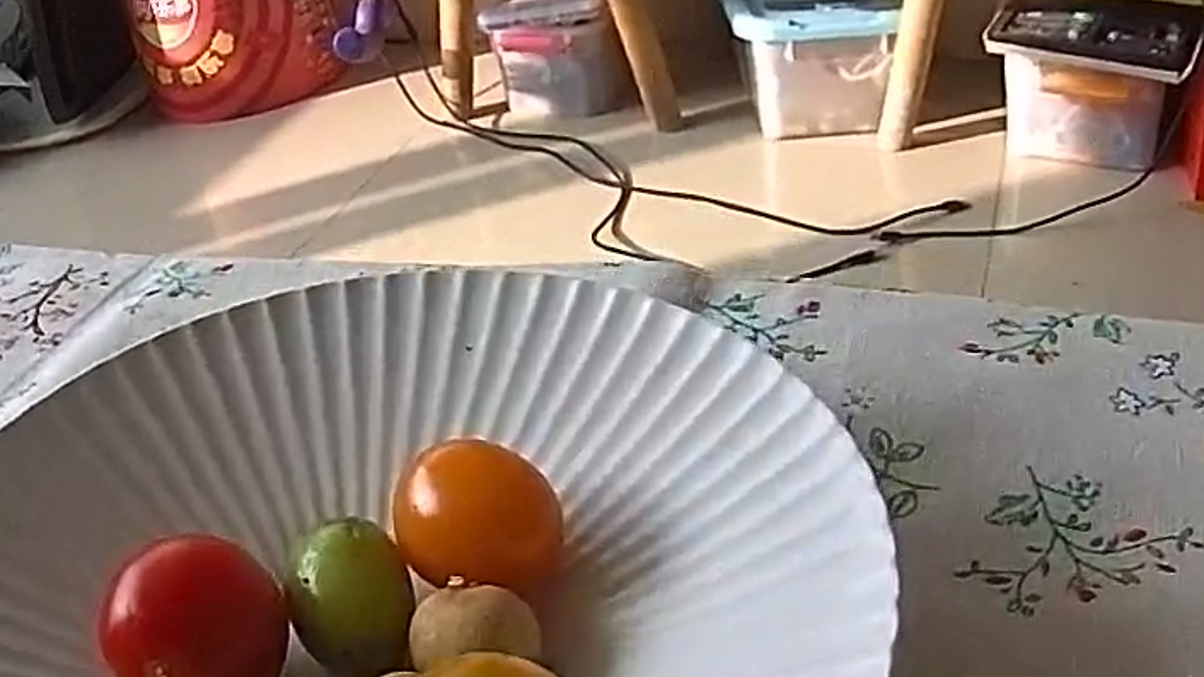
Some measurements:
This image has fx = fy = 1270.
Prompt: Would the claim 'the yellow-orange tomato seen at x=471, y=512 sits to the left of the red tomato seen at x=196, y=613 from the camera's view' be a mistake?
Response: yes

Prompt: Would turning the camera right reduce the error in centring the red tomato seen at x=196, y=613?
Response: no

